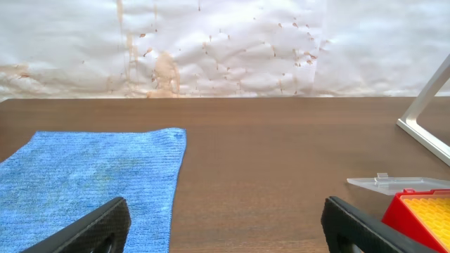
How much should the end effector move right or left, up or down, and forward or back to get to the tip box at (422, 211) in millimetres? 201 right, 106 down and 112 forward
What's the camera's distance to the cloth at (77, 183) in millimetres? 331
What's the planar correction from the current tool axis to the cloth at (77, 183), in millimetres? 220 left and 146 down
